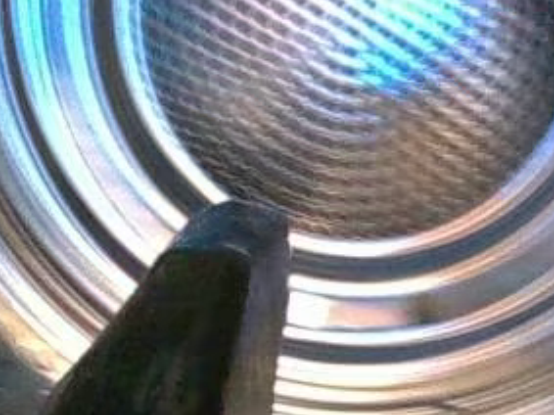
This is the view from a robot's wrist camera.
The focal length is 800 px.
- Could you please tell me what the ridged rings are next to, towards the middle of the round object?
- They surround a textured, patterned centre.
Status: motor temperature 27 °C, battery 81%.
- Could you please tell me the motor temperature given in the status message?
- The motor temperature is 27 °C.
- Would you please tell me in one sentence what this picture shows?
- The picture shows a close-up of a shiny, round metallic object with concentric rings around a textured centre, with a dark, rounded finger-like part in front of it.
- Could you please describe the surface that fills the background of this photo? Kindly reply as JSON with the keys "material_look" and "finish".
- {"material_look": "metallic", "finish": "shiny and reflective"}
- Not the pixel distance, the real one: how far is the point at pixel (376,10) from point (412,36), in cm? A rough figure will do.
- 3 cm.
